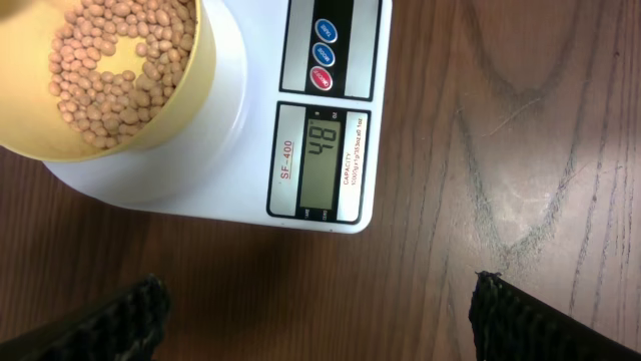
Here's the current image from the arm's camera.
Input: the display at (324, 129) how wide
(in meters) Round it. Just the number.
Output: 0.02
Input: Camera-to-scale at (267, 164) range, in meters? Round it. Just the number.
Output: 0.19
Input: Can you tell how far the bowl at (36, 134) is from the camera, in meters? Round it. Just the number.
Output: 0.16
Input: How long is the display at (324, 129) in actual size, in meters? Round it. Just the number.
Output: 0.05
